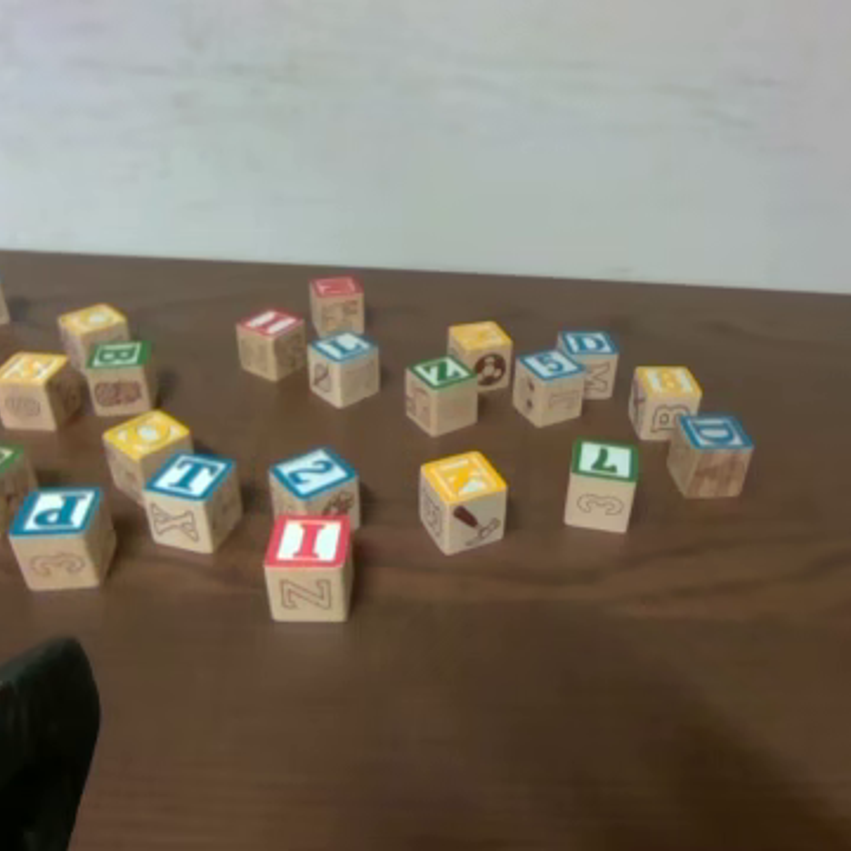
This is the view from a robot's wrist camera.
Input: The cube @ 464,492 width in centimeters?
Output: 4.0 cm
